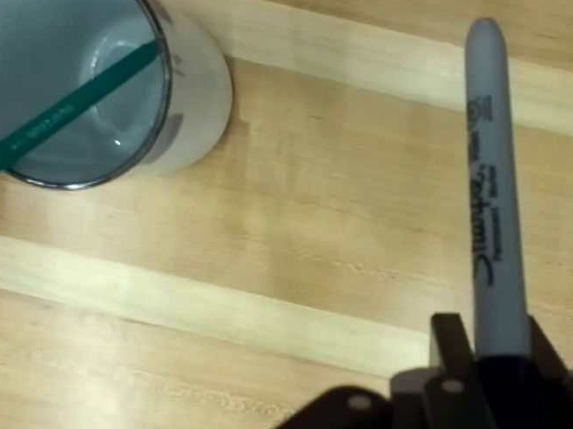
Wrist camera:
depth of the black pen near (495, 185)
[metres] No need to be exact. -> 0.16 metres.
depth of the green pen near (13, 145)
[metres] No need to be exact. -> 0.20 metres.
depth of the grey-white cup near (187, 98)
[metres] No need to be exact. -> 0.22 metres.
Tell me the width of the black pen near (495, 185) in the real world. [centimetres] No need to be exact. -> Looks like 1 centimetre.
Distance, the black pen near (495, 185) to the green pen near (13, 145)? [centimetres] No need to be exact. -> Best guess: 15 centimetres.
